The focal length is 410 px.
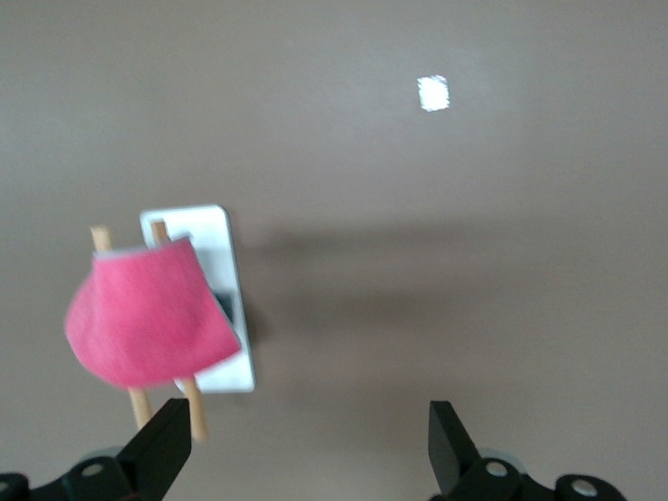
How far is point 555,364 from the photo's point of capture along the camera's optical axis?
1.588 ft

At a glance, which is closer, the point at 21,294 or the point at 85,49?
the point at 85,49

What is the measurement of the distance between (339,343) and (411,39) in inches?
13.98

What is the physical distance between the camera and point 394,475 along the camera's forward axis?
1.794 ft

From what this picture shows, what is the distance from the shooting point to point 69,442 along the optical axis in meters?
0.59

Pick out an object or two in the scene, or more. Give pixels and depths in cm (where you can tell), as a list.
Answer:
- small white stand [229,312]
- crimson-pink cloth [146,314]: 37.1 cm

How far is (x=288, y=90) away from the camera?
0.44 m

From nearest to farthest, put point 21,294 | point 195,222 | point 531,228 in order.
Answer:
1. point 531,228
2. point 195,222
3. point 21,294

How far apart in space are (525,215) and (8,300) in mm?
672

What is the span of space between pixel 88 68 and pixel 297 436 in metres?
0.52

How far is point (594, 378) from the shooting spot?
483mm

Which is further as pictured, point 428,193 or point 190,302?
point 428,193

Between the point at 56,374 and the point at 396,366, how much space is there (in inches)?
18.73

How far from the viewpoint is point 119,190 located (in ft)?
1.61

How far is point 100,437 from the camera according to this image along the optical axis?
23.12 inches

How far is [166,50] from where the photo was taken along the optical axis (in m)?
0.44

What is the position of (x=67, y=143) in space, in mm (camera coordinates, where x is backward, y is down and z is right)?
(-483, -135, -325)

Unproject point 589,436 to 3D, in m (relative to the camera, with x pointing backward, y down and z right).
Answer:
(-0.502, 0.228, 0.315)
